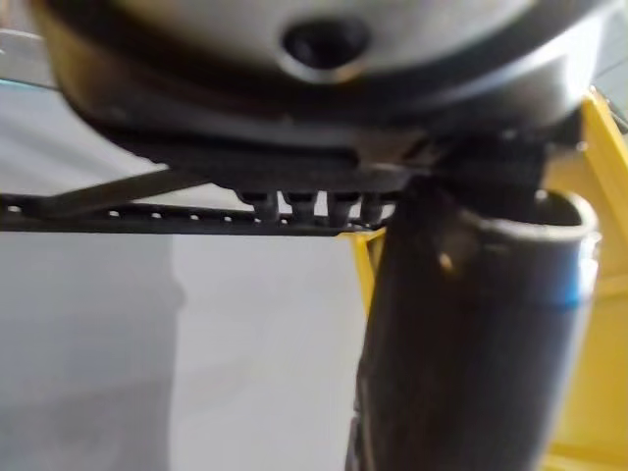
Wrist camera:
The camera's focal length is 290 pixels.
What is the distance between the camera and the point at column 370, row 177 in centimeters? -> 6.2 cm.
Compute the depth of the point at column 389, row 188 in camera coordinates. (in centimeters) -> 6.8 cm.
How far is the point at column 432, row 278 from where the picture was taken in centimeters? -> 5.3 cm.
